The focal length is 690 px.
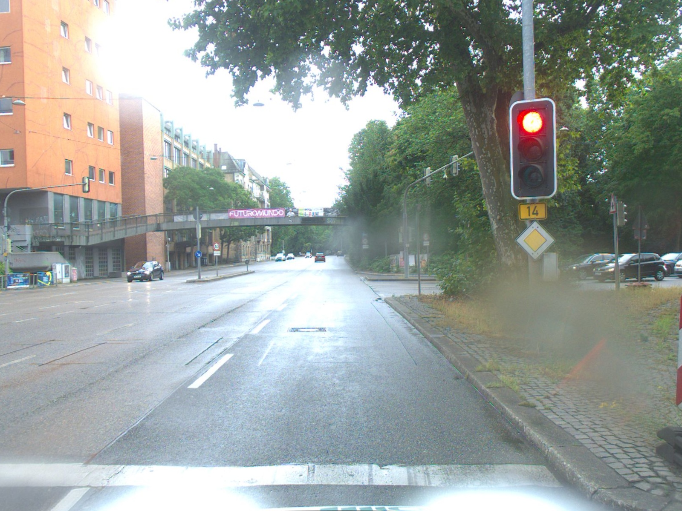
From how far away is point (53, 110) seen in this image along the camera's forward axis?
59236mm

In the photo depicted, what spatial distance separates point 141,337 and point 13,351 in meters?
2.54

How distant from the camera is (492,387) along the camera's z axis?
768cm

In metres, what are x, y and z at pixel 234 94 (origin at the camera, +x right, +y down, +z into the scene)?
(-2.84, -4.08, 18.28)

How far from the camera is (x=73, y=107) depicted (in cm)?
6260

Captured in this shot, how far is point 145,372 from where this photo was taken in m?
9.08

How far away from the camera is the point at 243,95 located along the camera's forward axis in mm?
18485

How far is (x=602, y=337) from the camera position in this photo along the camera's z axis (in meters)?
11.5

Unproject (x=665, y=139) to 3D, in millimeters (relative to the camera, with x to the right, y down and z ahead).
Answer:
(26240, -8905, 55646)

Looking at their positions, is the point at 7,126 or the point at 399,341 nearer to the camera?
the point at 399,341

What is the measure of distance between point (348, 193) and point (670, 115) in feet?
101

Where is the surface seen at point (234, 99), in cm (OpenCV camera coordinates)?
(-285, -398, 1835)

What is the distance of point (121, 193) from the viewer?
7200cm

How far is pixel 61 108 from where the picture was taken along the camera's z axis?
60643 millimetres

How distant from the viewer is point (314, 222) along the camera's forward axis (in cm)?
7480

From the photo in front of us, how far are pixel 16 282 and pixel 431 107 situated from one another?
109ft

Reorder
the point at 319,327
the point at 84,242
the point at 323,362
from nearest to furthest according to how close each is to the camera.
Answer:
the point at 323,362, the point at 319,327, the point at 84,242

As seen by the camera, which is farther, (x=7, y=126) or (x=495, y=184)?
(x=7, y=126)

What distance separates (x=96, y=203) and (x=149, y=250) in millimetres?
12511

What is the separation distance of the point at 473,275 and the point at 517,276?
5.79 ft

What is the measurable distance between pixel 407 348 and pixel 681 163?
167ft

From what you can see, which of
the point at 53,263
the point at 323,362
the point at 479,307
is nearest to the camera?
the point at 323,362
